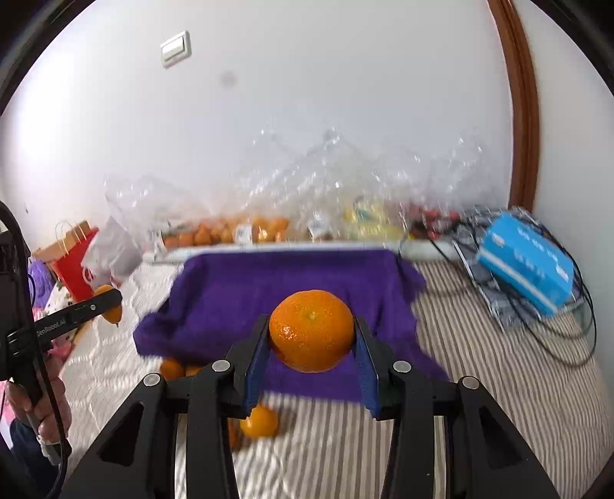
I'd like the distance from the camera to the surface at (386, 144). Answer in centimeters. Roughly 42.7 centimeters.
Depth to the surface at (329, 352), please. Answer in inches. That's 3.8 inches.
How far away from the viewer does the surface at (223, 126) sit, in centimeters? Close to 44.1 centimeters.
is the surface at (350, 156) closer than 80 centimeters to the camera Yes
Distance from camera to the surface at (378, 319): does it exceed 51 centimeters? No
